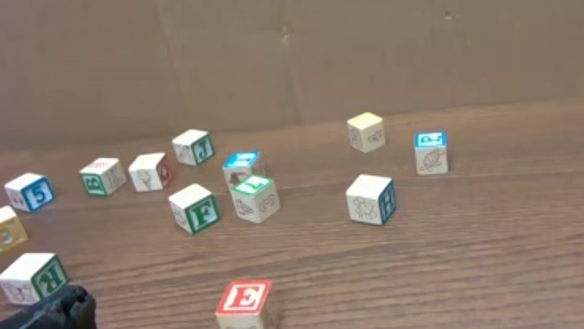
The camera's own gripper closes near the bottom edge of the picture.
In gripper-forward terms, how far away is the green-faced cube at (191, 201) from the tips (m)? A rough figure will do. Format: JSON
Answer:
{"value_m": 0.31}
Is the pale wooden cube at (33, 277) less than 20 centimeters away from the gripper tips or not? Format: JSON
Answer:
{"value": false}
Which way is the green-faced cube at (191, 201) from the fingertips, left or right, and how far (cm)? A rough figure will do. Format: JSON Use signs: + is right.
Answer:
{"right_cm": -16}
